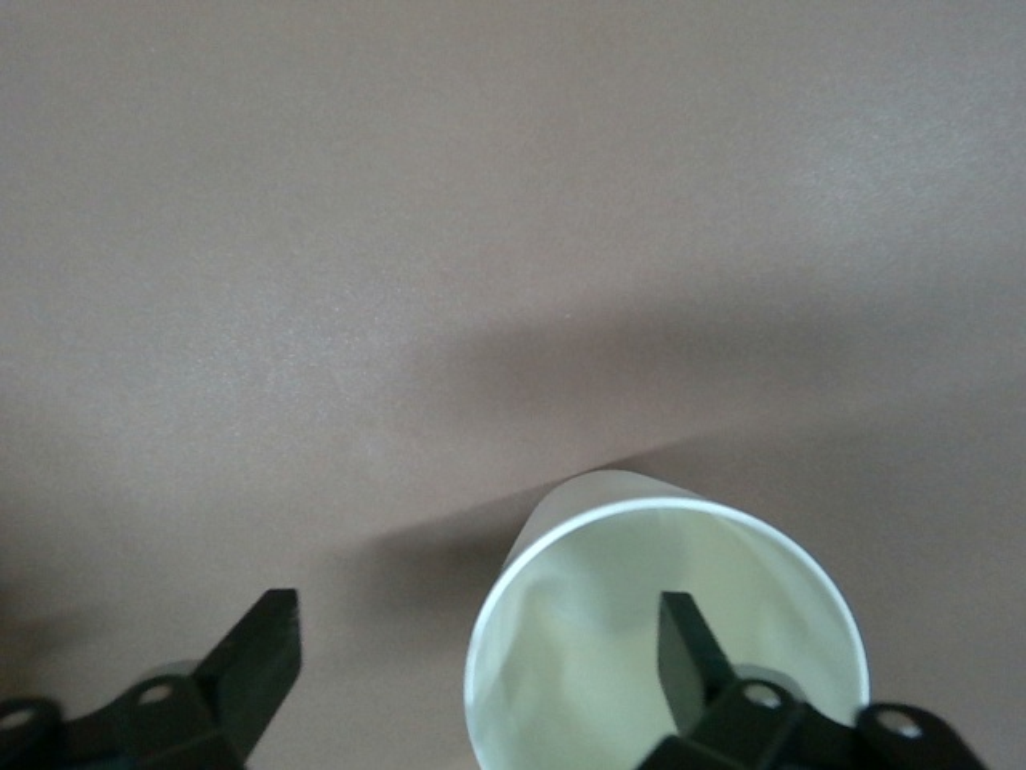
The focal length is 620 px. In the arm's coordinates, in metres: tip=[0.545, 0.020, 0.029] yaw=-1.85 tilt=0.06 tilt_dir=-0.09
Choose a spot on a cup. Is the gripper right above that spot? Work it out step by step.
Cup: at (561, 685)
Spot straight below the gripper: (479, 627)
Gap right in the image ≈ 0.023 m
Gap up in the image ≈ -0.025 m
Image right, in the arm's axes = (cos(yaw), sin(yaw)) = (cos(-1.85), sin(-1.85)) = (-0.276, -0.961)
Image up, in the arm's axes = (-sin(yaw), cos(yaw)) = (0.961, -0.276)
Move = gap right × image right + gap up × image up = 0.023 × (-0.276, -0.961) + (-0.025) × (0.961, -0.276) = (-0.030, -0.015) m
Goal = tip + move = (0.545, 0.020) + (-0.030, -0.015) = (0.515, 0.005) m
Length of the move = √((-0.030)² + (-0.015)²) = 0.034 m
Lined up (within 0.02 m)? 0.034 ≥ 0.02, so no
